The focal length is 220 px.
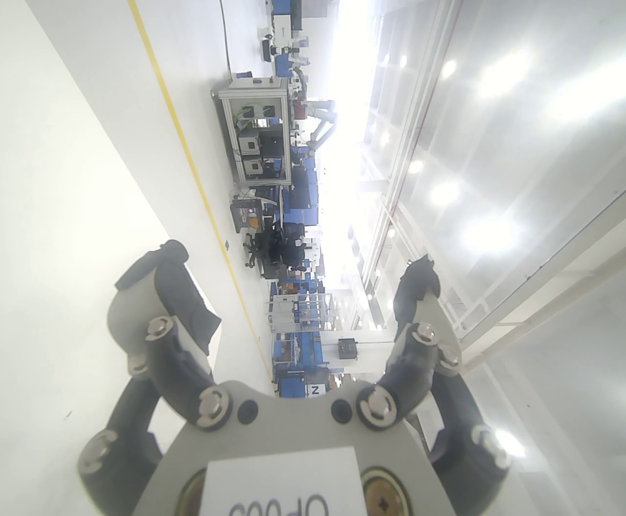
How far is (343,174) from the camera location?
18.616ft

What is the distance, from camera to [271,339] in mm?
6364

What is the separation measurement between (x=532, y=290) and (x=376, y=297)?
178.73 inches

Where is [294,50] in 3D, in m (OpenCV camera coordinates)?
(-0.145, -4.657, 4.925)

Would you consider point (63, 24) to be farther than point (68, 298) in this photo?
Yes

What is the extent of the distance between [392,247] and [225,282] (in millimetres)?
5040

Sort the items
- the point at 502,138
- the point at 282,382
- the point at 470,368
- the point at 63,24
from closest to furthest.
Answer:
the point at 63,24
the point at 502,138
the point at 470,368
the point at 282,382

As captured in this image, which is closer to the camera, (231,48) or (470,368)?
(231,48)

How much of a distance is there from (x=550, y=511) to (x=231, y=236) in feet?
20.116

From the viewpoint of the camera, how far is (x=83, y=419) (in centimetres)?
33.4

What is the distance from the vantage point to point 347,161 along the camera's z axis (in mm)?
5616

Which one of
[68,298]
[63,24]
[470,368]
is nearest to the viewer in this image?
[68,298]

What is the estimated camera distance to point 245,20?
4055mm

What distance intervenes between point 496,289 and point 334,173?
4098 millimetres

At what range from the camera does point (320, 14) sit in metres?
4.868

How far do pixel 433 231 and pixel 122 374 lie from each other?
214.42 inches

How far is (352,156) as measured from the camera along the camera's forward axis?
18.412 ft

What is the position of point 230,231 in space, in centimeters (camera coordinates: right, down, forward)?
(-102.5, -36.3, 316.2)

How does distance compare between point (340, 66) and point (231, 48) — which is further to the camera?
point (340, 66)

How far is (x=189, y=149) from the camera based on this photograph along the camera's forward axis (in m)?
2.078

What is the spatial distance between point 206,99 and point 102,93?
61.10 inches

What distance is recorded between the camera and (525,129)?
2.818 m

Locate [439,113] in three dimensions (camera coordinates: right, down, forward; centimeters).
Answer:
(268.8, -277.4, 424.0)
